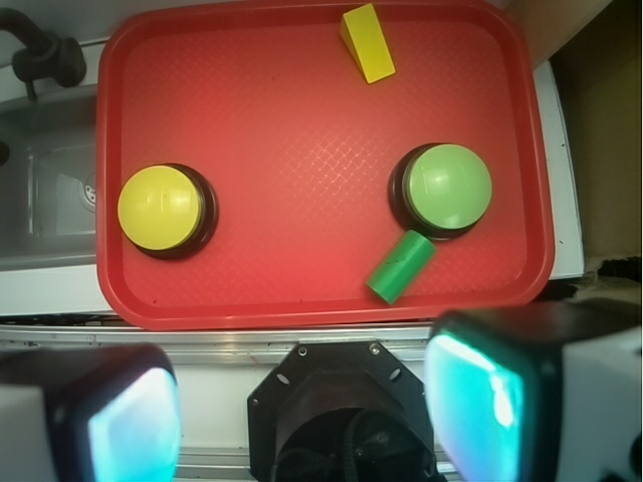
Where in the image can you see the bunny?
Bunny not visible
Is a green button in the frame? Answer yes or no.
Yes
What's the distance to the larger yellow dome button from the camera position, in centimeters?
27.3
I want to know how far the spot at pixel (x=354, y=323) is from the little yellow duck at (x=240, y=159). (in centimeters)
Little yellow duck not found
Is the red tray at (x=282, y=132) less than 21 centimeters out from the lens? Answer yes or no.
No
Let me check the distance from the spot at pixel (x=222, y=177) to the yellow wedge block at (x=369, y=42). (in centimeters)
18.7
